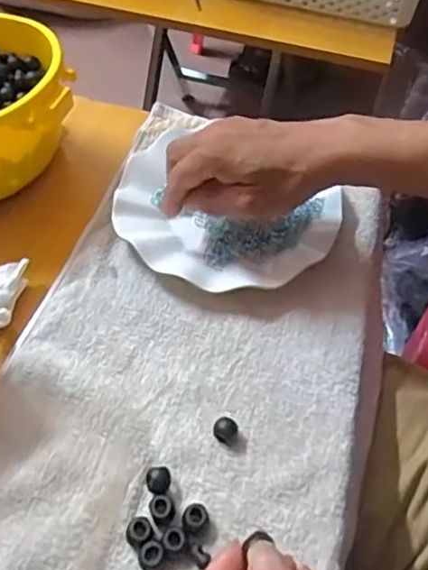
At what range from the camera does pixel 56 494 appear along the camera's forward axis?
0.40 m

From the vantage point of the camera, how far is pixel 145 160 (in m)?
0.54

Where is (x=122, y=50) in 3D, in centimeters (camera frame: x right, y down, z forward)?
(-23.5, -60.3, 148.5)

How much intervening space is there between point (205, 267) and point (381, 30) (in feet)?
1.48

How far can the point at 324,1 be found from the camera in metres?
0.72

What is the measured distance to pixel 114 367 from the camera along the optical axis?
44.2 centimetres

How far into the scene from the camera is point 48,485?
0.40m

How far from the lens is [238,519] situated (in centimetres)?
38.9

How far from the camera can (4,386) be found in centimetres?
43.2

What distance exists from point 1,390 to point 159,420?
106 mm

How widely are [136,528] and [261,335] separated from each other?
0.480ft

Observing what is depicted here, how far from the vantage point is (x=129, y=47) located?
1480 millimetres

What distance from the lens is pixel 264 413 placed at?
1.398ft

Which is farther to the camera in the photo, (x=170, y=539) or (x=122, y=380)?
(x=122, y=380)

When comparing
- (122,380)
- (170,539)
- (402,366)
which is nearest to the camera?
(170,539)

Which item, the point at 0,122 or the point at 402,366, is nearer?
the point at 0,122

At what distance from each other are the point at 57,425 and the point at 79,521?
5.9 cm

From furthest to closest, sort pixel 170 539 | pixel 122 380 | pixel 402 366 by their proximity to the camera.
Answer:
pixel 402 366, pixel 122 380, pixel 170 539

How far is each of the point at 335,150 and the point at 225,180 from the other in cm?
8.0

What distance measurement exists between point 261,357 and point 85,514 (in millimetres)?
145

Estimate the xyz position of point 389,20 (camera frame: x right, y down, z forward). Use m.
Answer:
(0.224, -0.336, 0.715)

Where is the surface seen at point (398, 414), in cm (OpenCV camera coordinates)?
(13.9, 9.2, 47.7)

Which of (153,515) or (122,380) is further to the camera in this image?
(122,380)
